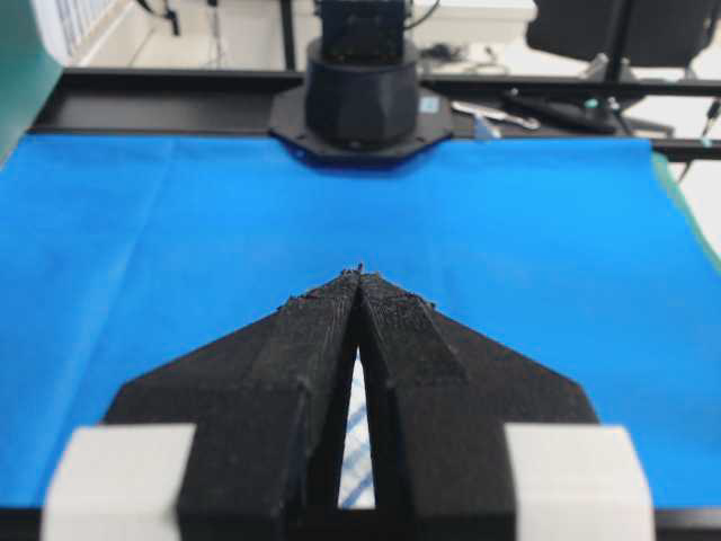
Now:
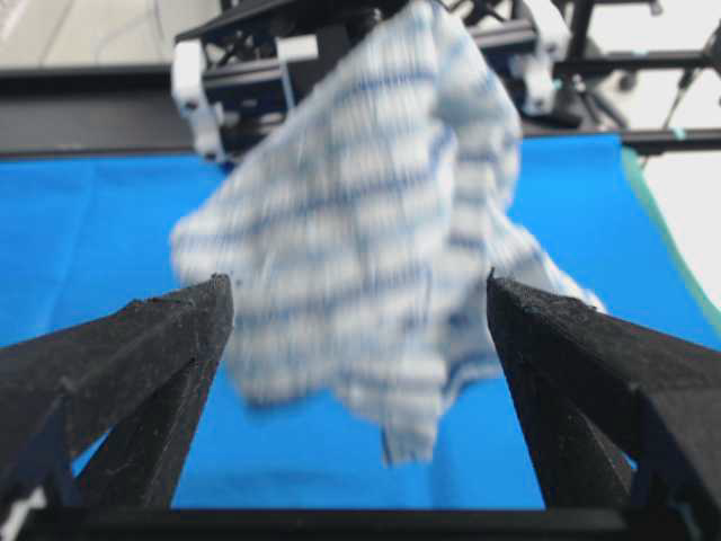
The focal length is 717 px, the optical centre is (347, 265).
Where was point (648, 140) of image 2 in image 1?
[676, 146]
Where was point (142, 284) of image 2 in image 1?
[216, 233]
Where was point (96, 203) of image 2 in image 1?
[175, 171]
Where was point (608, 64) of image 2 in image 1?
[642, 89]
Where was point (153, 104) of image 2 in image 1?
[226, 100]
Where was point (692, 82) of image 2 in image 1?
[720, 106]
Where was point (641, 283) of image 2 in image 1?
[664, 255]
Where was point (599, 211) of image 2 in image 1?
[629, 199]
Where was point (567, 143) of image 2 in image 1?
[598, 144]
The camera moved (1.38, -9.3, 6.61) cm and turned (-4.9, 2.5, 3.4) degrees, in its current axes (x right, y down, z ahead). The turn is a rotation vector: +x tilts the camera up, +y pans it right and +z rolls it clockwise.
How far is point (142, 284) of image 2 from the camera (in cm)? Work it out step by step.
Same point in image 1: (216, 233)
Lens distortion: small
Without the rotation = (216, 233) rotated by (4.9, -2.5, -3.4) degrees = (179, 180)
Disparity in y = 180 - 284 = -104 px
Pixels from centre = 180 - 265 = -85 px
Depth = (focal length * move down - pixels from centre * move ahead) / disparity = (717 * (-9.3) - (-85) * 6.61) / (-104) = (-6668.1 - (-561.85)) / (-104) = -6106.25 / (-104) = 58.7 cm
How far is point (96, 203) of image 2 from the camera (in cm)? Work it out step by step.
Same point in image 1: (175, 171)
Lens distortion: small
Without the rotation = (175, 171) rotated by (4.9, -2.5, -3.4) degrees = (131, 118)
Disparity in y = 118 - 203 = -85 px
Pixels from centre = 118 - 265 = -147 px
Depth = (focal length * move down - pixels from centre * move ahead) / disparity = (717 * (-9.3) - (-147) * 6.61) / (-85) = (-6668.1 - (-971.67)) / (-85) = -5696.43 / (-85) = 67.0 cm
